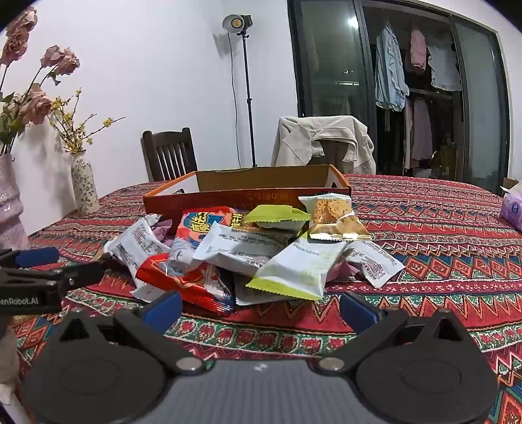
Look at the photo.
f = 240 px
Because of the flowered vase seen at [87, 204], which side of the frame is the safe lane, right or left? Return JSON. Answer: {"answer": "right"}
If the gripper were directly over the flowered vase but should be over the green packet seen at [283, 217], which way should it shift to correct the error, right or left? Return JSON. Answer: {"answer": "right"}
